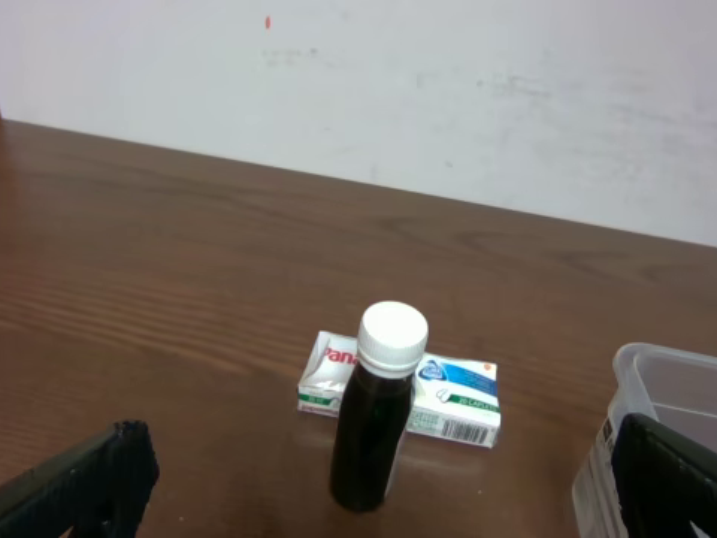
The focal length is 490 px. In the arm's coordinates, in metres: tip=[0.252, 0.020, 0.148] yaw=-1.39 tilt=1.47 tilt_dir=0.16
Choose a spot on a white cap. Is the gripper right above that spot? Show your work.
White cap: at (393, 335)
Spot straight below the gripper: below the picture
Offset right in the picture ≈ 0.019 m
Offset up in the picture ≈ 0.096 m
Picture right, in the arm's axes = (cos(yaw), sin(yaw)) = (cos(-1.39), sin(-1.39)) = (0.180, -0.984)
Picture up, in the arm's axes = (-sin(yaw), cos(yaw)) = (0.984, 0.180)
Move = offset right * picture right + offset up * picture up = 0.019 * (0.180, -0.984) + 0.096 * (0.984, 0.180) = (0.098, -0.001) m
New position = tip + move = (0.252, 0.020) + (0.098, -0.001) = (0.350, 0.019) m
Distance to move = sqrt(0.098^2 + (-0.001)^2) = 0.098 m
Lined up (within 0.02 m)? 0.098 >= 0.02, so no
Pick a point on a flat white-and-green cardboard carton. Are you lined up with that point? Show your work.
Flat white-and-green cardboard carton: at (451, 404)
Spot straight below the gripper: below the picture
Offset right in the picture ≈ 0.069 m
Offset up in the picture ≈ 0.135 m
Picture right, in the arm's axes = (cos(yaw), sin(yaw)) = (cos(-1.39), sin(-1.39)) = (0.180, -0.984)
Picture up, in the arm's axes = (-sin(yaw), cos(yaw)) = (0.984, 0.180)
Move = offset right * picture right + offset up * picture up = 0.069 * (0.180, -0.984) + 0.135 * (0.984, 0.180) = (0.145, -0.044) m
New position = tip + move = (0.252, 0.020) + (0.145, -0.044) = (0.397, -0.024) m
Distance to move = sqrt(0.145^2 + (-0.044)^2) = 0.152 m
Lined up (within 0.02 m)? 0.152 >= 0.02, so no
